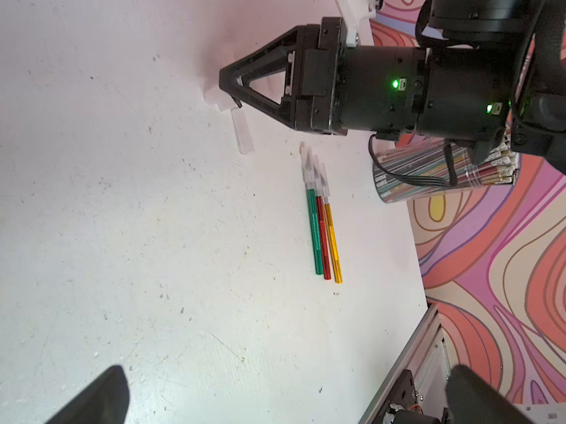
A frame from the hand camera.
Compute the depth of point column 548, row 331 in camera coordinates. Measure in cm. Leave out the unit.
57.2
Which has more distance from the camera: point column 176, row 78 or point column 527, row 21?
point column 176, row 78
Estimate the camera's range to point column 495, row 337. Measure in cm. Leave out the unit.
63.0
For this image, determine the depth of point column 12, row 291. Measure in cm. Leave out the unit.
17.3
Guess how far point column 35, row 284 is from the lens. Measure in cm. Leave out the unit.
18.1
Give the 3D distance separating point column 495, row 337 and point column 35, row 284. Measure in cm. Leave out the unit.
73.0
Does the gap between the lens and point column 469, row 265 exceed 30 centimetres?
yep
